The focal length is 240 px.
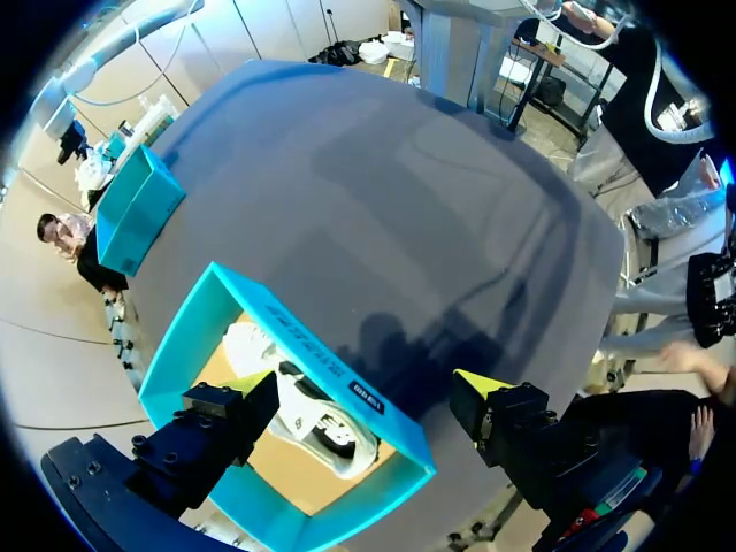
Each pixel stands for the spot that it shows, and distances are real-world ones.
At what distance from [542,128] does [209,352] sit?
8.349 ft

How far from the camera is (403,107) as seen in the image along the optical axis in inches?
19.36

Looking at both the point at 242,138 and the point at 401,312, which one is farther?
the point at 242,138

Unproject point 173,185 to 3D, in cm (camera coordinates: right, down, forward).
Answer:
(-50.6, -25.2, 45.1)

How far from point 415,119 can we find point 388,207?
27.1cm

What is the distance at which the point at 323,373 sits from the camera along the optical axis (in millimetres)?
256

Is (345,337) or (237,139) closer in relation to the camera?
(345,337)

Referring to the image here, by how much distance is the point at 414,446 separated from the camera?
0.226 metres

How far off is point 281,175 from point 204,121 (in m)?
0.579

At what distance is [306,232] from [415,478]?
1.364ft

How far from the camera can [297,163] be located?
0.475 meters

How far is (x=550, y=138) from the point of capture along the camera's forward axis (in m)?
1.331

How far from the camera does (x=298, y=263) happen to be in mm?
415

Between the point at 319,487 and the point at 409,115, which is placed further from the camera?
the point at 409,115

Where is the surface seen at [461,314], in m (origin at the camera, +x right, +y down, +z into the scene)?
(0.152, 0.052, 0.364)

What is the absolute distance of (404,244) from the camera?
40.3 cm

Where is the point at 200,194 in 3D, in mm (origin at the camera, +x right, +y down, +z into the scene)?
(-431, -226, 498)

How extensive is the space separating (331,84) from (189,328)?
2.417 ft

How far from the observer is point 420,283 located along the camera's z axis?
15.11 inches

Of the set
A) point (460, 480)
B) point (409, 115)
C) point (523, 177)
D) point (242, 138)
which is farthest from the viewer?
point (242, 138)

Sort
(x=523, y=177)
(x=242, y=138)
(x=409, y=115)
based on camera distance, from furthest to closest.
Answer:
(x=242, y=138), (x=409, y=115), (x=523, y=177)

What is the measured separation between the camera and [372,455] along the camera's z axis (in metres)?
0.248

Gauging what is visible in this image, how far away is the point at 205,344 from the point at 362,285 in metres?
0.300
